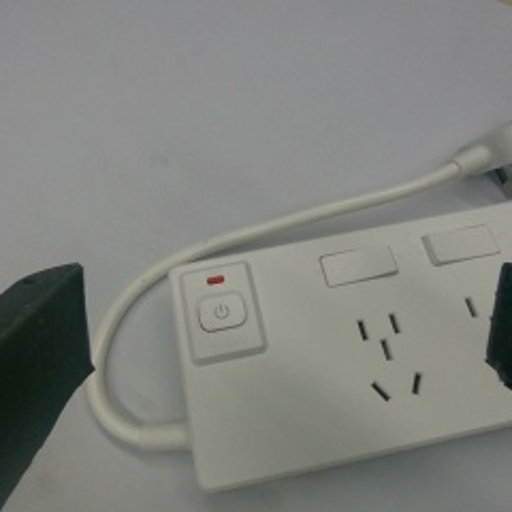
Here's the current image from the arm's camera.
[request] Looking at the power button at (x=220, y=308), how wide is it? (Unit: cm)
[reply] 1.8 cm.
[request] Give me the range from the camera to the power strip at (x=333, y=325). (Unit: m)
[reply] 0.179 m.
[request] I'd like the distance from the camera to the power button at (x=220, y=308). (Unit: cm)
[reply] 18.1 cm.
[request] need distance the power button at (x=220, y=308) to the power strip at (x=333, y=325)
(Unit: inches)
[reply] 1.7 in.
